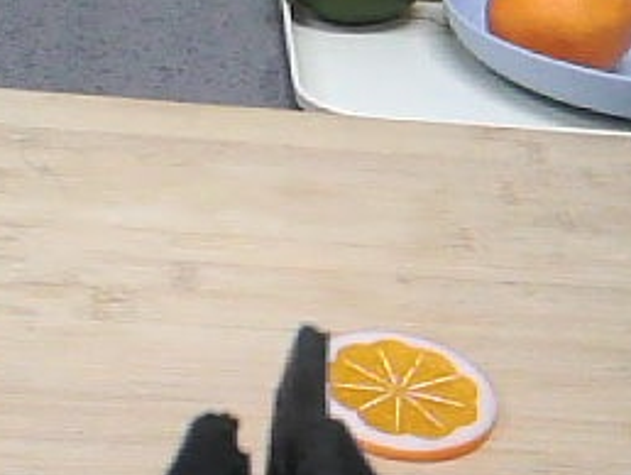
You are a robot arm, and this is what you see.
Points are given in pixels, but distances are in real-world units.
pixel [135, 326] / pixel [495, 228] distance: 153 millimetres.
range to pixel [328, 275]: 417 millimetres.
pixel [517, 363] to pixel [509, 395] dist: 17 millimetres.
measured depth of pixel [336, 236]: 440 millimetres.
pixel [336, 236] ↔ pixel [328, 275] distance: 27 millimetres.
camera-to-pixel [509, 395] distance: 371 millimetres.
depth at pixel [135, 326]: 376 millimetres.
